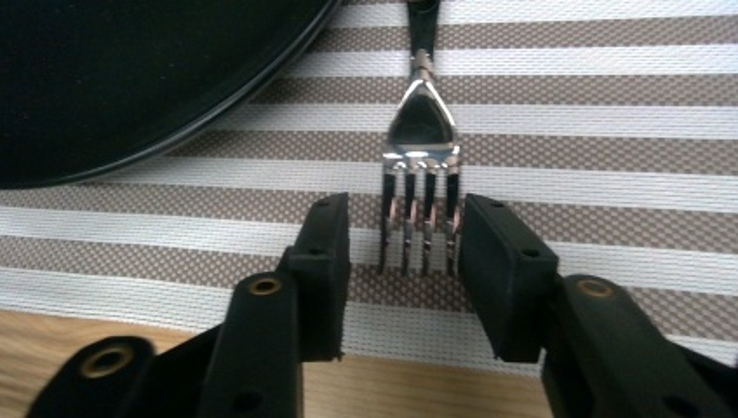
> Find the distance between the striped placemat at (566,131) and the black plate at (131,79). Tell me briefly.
Around 15.7 cm.
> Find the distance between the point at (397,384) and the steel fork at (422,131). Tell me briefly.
Around 7.5 cm.
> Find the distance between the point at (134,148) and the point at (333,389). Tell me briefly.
Around 9.0 cm.
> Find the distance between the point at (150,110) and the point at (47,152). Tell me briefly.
Around 3.4 cm.
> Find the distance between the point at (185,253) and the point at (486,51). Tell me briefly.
Around 12.6 cm.
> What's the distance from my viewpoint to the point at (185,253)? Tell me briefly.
Roughly 12.8 cm from the viewpoint.
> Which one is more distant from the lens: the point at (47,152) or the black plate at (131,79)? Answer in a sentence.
The black plate at (131,79) is farther.
